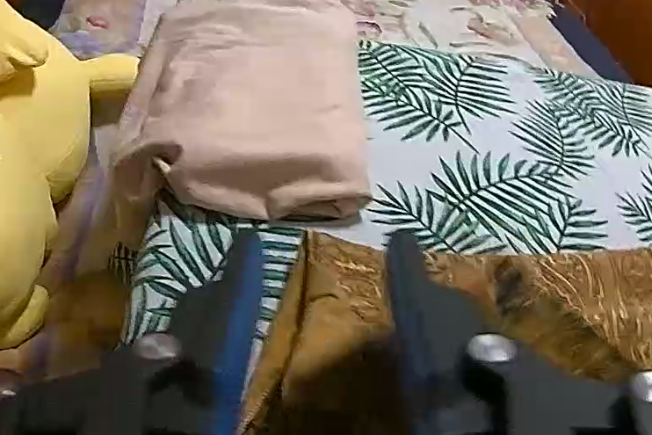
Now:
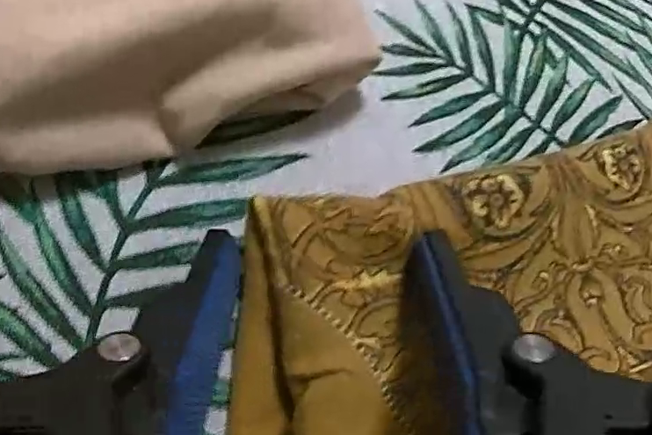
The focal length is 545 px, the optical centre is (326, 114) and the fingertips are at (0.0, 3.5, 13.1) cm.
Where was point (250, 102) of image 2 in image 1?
[309, 201]
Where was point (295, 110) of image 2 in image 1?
[328, 215]
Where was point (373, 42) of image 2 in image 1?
[372, 194]
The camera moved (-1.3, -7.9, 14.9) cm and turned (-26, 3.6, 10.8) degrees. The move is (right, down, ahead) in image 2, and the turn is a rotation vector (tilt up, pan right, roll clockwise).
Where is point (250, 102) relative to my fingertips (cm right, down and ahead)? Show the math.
Same point in image 1: (309, 201)
Lens distortion: small
With the camera's turn undone = (309, 201) rotated by (26, -3.6, -10.8) degrees = (266, -45)
Parallax in y = -45 - 102 = -147 px
Pixels from centre = -45 - 114 = -159 px
Depth = (focal length * move down - pixels from centre * move ahead) / parallax = (545 * (-7.9) - (-159) * 14.9) / (-147) = (-4305.5 - (-2369.1)) / (-147) = -1936.4 / (-147) = 13.2 cm
Right of the camera = (x - centre x) * depth / focal length = (250 - 326) * 13.2 / 545 = -1.8 cm
Down from the camera = (y - centre y) * depth / focal length = (102 - 114) * 13.2 / 545 = -0.3 cm
From the fingertips = (right, down, depth) - fingertips = (-1.8, -0.3, 13.2) - (0.0, 3.5, 13.1) = (-1.8, -3.8, 0.1) cm
If I closed now, would that point be between the fingertips? no
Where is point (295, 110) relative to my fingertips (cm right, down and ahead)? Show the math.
Same point in image 1: (328, 215)
Lens distortion: small
With the camera's turn undone = (328, 215) rotated by (26, -3.6, -10.8) degrees = (288, -35)
Parallax in y = -35 - 110 = -145 px
Pixels from centre = -35 - 114 = -149 px
Depth = (focal length * move down - pixels from centre * move ahead) / parallax = (545 * (-7.9) - (-149) * 14.9) / (-145) = (-4305.5 - (-2220.1)) / (-145) = -2085.4 / (-145) = 14.4 cm
Right of the camera = (x - centre x) * depth / focal length = (295 - 326) * 14.4 / 545 = -0.8 cm
Down from the camera = (y - centre y) * depth / focal length = (110 - 114) * 14.4 / 545 = -0.1 cm
From the fingertips = (right, down, depth) - fingertips = (-0.8, -0.1, 14.4) - (0.0, 3.5, 13.1) = (-0.8, -3.6, 1.3) cm
If I closed now, would that point be between the fingertips? no
